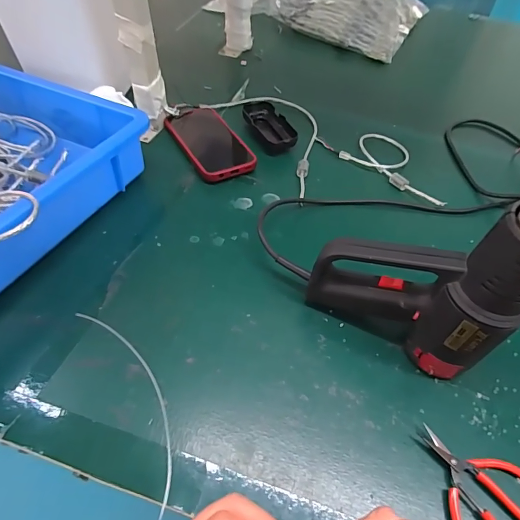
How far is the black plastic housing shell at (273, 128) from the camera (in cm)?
59.0
